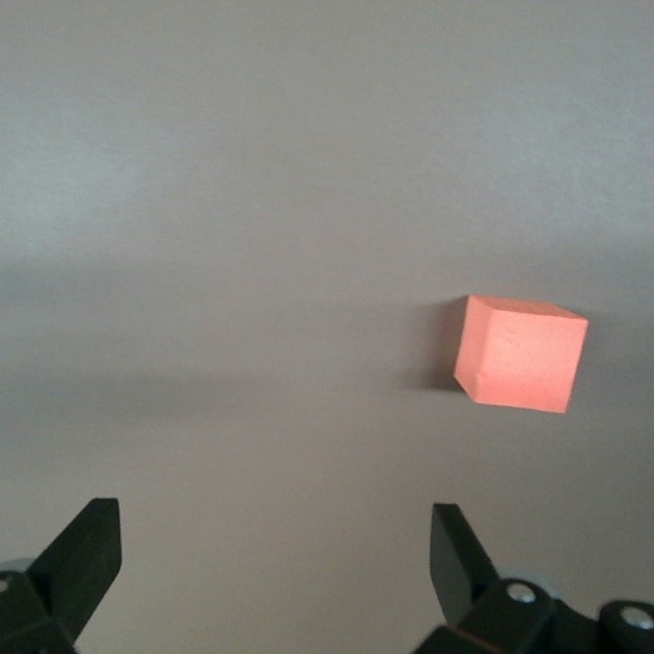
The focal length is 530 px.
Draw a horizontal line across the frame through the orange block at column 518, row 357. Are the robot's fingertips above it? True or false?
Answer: false
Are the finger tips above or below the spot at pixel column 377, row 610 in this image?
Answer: above
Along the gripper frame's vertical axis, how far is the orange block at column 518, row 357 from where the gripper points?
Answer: up 3.3 centimetres
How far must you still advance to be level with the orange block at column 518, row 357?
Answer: 16.5 centimetres
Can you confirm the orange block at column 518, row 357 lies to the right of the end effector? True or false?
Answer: true
